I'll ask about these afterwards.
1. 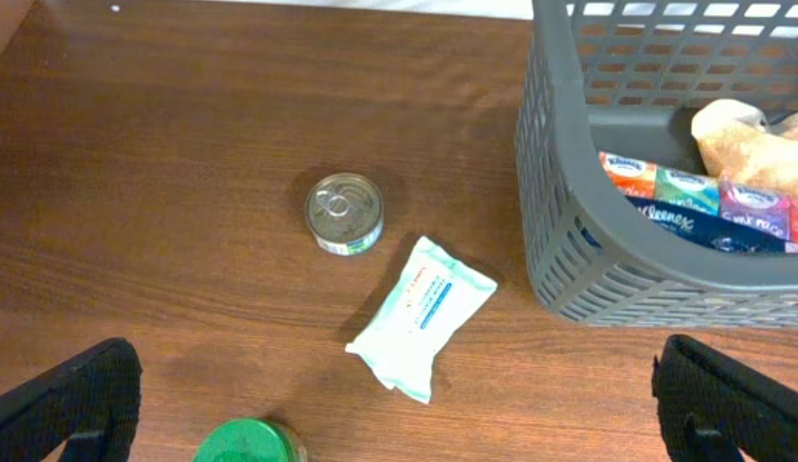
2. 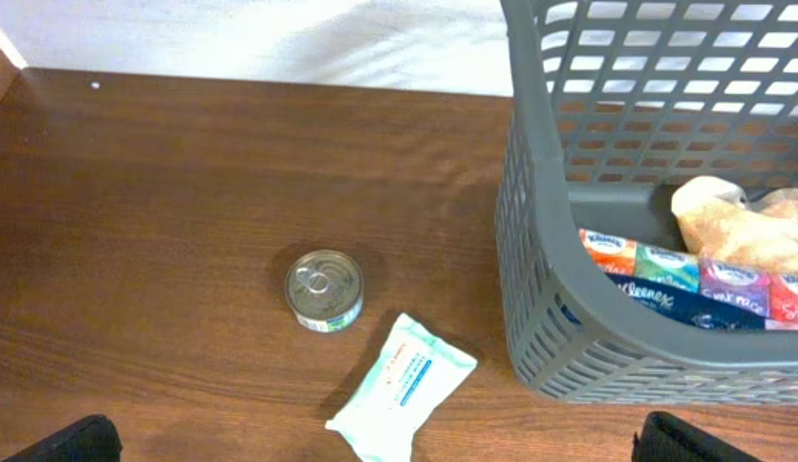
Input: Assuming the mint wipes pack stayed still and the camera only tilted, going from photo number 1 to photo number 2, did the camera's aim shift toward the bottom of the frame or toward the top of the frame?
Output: toward the top of the frame
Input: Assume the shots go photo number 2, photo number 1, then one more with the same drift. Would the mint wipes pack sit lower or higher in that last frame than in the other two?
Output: higher
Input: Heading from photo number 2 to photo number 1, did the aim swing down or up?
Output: down
